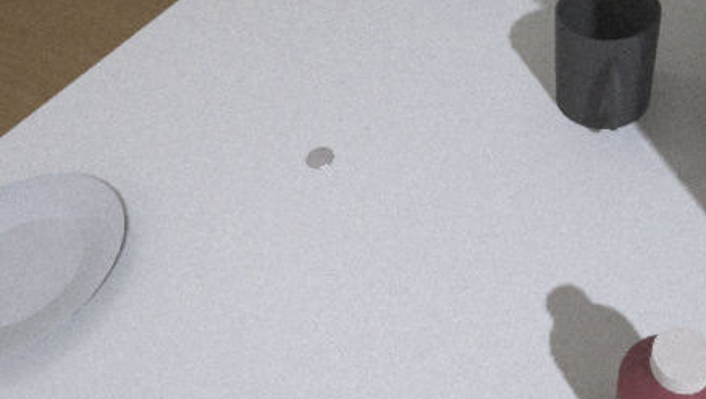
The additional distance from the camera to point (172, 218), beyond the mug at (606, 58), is 0.114 m.
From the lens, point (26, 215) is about 0.658 m away.
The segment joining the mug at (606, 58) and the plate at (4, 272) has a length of 0.527 m.
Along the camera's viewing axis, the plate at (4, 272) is 0.623 m out.
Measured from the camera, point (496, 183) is 0.562 m away.
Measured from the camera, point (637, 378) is 0.340 m away.
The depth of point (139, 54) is 0.794 m.
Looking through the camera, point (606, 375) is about 0.440 m away.
